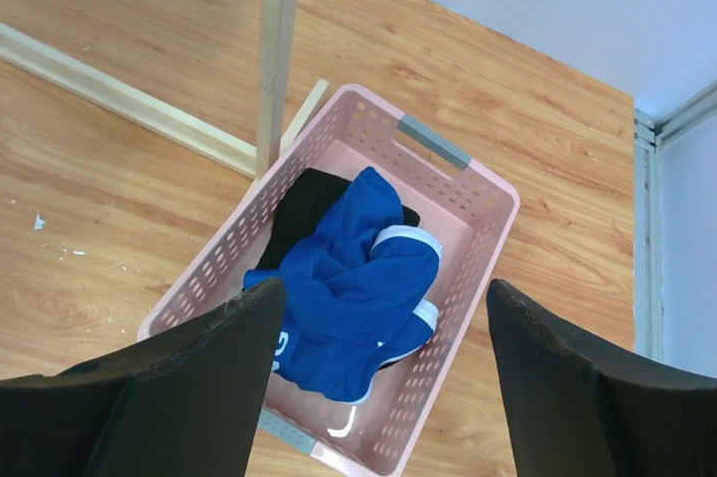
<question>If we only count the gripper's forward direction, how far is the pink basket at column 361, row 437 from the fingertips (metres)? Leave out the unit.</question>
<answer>0.028</answer>
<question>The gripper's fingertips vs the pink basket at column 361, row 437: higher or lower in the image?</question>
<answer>higher</answer>
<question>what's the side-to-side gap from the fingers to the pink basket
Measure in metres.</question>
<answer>0.031 left</answer>
